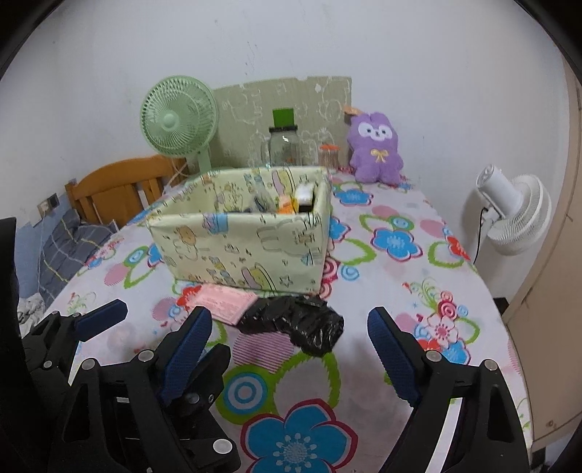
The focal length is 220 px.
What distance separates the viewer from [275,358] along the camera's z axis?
185 mm

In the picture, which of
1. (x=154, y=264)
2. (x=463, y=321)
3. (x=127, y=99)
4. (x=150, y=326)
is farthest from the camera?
(x=127, y=99)

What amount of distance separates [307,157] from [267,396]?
2.102 feet

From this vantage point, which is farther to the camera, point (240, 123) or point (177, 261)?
point (240, 123)

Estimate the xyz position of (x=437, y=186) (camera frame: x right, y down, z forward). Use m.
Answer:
(0.499, -0.210, 0.612)

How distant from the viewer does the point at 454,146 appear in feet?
1.70

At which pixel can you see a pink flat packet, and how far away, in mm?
(224,302), 213 mm

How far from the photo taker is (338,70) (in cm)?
47.0

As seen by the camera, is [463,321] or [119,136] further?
[119,136]

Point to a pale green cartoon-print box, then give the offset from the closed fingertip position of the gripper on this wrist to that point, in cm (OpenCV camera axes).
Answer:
(236, 247), offset (-5.2, -3.8, 8.8)

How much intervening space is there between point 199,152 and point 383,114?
528 mm

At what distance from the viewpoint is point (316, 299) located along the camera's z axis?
0.20 metres

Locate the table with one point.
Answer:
(400, 277)

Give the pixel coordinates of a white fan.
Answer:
[509,215]

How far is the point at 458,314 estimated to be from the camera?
19.2cm

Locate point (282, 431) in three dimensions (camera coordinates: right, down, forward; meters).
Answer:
(-0.005, 0.139, 0.129)

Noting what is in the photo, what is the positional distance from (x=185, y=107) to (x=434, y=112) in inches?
26.93

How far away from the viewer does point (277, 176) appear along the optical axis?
31.6 centimetres

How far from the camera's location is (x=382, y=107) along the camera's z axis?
0.51 meters

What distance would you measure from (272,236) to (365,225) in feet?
0.69

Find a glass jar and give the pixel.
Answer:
(284, 146)

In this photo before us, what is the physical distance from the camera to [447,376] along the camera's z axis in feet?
0.18

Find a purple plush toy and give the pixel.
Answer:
(377,153)
